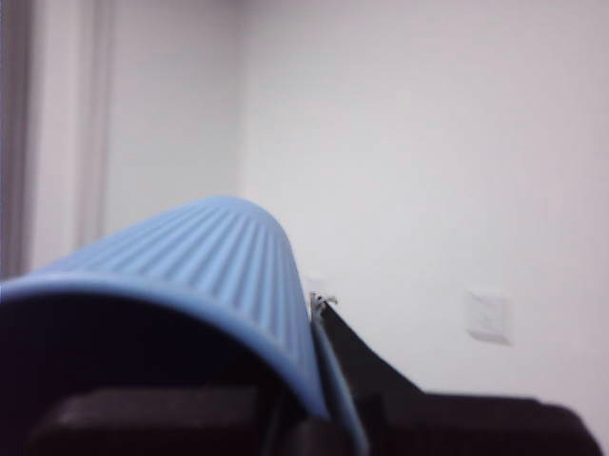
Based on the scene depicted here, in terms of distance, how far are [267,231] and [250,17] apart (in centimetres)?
151.0

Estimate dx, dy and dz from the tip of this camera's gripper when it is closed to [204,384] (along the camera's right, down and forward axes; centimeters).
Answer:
(-3.6, 2.7, 1.2)

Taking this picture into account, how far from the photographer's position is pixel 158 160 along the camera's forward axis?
1303 mm

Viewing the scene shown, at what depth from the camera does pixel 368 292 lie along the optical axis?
111.9 cm

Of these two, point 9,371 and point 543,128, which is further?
point 543,128

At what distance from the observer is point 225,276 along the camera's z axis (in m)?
0.088

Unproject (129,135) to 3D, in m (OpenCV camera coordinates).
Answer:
(-0.527, -0.265, 1.248)

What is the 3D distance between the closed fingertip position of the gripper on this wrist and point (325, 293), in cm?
109.6

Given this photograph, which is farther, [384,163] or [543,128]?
[384,163]

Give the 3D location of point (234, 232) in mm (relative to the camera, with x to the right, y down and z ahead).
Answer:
(-21, 2, 117)

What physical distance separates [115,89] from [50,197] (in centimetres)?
34.6

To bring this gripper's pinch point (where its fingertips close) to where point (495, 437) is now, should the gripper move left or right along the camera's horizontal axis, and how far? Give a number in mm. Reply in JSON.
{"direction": "right", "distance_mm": 23}

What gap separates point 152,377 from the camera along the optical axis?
0.148 metres

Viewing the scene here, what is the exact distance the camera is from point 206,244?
0.331ft

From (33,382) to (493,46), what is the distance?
0.984 meters

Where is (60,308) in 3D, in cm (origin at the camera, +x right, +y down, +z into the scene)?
(-7.2, 2.4, 12.4)

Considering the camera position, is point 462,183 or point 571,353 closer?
point 571,353

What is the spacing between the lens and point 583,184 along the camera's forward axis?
76.3cm

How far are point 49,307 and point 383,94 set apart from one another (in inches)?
41.65

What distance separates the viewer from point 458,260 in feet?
3.087

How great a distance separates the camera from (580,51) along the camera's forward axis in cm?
76.8

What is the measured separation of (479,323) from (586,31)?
58.3cm

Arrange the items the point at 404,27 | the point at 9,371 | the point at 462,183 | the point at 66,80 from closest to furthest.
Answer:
the point at 9,371
the point at 462,183
the point at 404,27
the point at 66,80

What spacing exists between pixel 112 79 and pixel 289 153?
536 mm

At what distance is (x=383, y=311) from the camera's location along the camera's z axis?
3.570 ft

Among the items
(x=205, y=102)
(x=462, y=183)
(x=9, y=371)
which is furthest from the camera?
(x=205, y=102)

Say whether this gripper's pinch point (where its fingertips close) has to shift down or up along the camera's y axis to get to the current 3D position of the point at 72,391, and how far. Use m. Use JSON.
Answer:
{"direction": "down", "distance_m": 0.022}
